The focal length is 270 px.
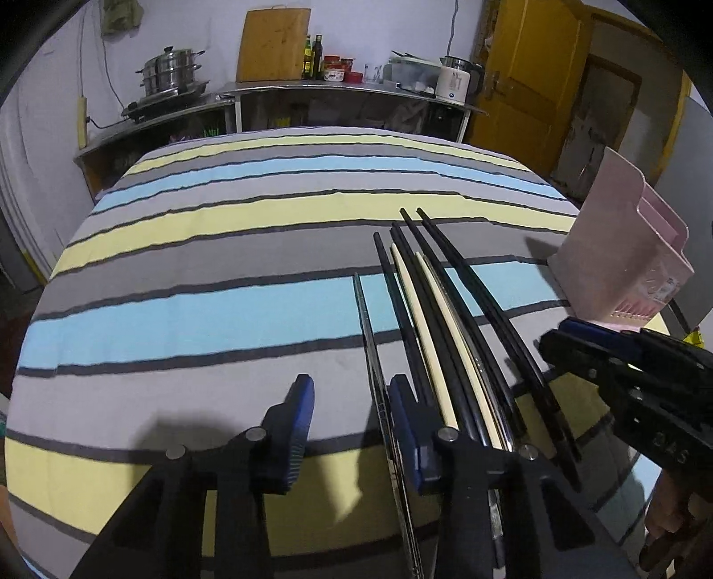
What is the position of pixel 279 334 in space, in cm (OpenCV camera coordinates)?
(-3.9, 1.2, 14.2)

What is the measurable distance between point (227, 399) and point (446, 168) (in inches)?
14.35

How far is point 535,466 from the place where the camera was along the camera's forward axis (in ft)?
0.184

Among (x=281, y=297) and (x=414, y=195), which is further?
(x=414, y=195)

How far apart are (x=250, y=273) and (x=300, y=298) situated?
0.039 m

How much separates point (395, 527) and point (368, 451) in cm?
3.9

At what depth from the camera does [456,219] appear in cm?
23.3

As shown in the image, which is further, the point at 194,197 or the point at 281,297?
the point at 194,197

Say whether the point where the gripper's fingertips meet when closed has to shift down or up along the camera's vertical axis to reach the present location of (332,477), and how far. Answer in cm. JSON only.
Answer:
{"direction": "down", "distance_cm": 3.7}

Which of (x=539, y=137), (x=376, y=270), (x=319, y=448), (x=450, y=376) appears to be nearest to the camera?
(x=319, y=448)

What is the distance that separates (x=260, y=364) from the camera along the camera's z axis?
130mm

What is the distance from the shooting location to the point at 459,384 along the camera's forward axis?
13.4cm

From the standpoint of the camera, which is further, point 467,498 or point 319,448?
point 319,448

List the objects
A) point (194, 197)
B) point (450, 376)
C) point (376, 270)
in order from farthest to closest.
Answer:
point (194, 197) → point (376, 270) → point (450, 376)

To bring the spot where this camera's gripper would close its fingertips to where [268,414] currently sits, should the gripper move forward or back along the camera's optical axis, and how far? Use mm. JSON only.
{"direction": "back", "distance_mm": 41}

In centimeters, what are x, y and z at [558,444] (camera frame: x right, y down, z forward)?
(12.0, 7.8, 11.2)

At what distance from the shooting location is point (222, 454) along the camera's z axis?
6.6 centimetres

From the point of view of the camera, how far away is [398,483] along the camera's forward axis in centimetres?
10.3

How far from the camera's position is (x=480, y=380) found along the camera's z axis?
0.451 ft

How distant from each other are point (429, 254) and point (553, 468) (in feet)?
0.544

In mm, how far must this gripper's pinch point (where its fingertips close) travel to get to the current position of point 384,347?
27

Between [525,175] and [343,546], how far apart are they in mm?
582

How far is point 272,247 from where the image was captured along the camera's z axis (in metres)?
0.183

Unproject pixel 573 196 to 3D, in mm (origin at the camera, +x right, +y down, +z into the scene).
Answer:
(2926, -1525, 2505)

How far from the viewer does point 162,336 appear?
0.426ft

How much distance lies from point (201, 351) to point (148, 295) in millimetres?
65

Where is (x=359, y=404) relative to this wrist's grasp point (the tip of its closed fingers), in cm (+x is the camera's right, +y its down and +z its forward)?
(0.3, 0.9, -0.6)
